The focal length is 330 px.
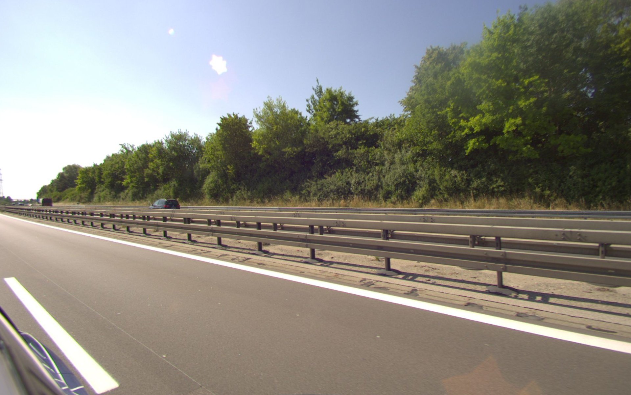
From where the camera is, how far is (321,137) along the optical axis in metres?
32.8

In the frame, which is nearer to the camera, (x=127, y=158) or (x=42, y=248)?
(x=42, y=248)

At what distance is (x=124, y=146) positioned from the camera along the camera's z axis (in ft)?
258

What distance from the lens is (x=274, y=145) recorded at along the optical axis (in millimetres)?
35911

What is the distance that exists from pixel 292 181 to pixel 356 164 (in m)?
9.25

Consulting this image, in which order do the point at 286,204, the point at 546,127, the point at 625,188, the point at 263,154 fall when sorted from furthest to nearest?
the point at 263,154
the point at 286,204
the point at 546,127
the point at 625,188

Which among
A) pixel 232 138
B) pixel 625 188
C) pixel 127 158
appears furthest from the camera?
pixel 127 158

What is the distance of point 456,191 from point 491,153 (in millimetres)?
3274

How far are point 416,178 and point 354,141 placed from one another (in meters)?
8.66

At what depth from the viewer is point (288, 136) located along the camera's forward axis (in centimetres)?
3604

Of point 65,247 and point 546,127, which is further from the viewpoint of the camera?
point 546,127

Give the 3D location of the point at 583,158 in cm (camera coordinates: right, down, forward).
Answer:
(1593, -217, 1916)

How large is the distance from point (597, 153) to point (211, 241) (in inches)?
844

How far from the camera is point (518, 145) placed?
71.7ft

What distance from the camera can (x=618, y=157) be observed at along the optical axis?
18.5 meters

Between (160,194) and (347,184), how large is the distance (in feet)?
126

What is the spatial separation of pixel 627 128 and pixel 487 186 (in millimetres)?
7265

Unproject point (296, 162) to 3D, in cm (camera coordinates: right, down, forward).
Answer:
(-149, -341, 3424)

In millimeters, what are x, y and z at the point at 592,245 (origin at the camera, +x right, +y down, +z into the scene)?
(4841, 816, 5640)

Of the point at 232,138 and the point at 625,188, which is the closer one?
the point at 625,188

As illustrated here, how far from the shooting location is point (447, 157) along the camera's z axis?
24.6 metres

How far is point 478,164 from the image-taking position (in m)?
22.3

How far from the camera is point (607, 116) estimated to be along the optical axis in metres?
22.5
